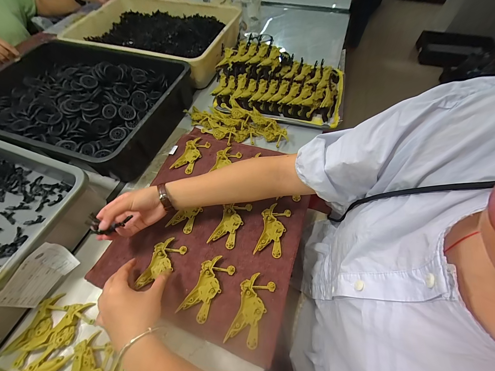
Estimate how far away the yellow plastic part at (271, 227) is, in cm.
40.1
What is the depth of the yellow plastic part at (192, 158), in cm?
50.1
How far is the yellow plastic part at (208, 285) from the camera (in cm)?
35.4
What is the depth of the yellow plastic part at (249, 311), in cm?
33.5
